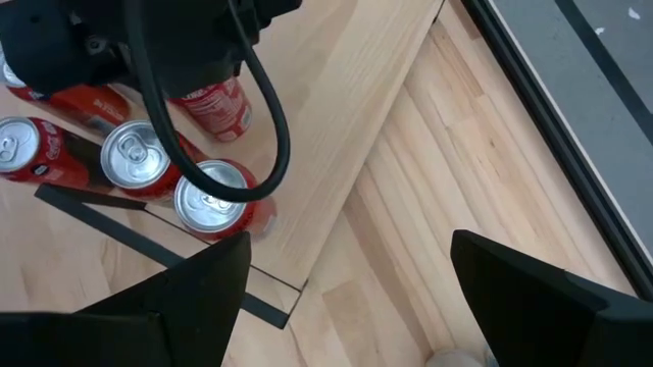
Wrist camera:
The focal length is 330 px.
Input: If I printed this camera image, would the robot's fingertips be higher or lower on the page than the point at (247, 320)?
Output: higher
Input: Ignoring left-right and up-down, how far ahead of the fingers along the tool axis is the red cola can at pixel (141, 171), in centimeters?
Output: 14.2
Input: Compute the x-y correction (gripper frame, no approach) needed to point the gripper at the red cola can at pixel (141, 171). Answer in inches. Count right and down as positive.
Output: (-5.9, 0.9)
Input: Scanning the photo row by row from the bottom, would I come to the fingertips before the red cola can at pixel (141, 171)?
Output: yes
